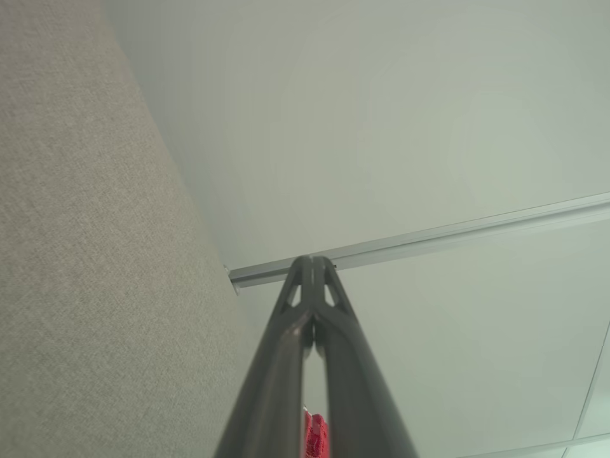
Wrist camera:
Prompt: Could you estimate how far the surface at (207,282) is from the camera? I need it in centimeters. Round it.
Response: 37 centimetres

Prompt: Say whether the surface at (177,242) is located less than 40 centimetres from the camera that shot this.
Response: yes

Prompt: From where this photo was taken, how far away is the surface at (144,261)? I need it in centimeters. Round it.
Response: 26 centimetres

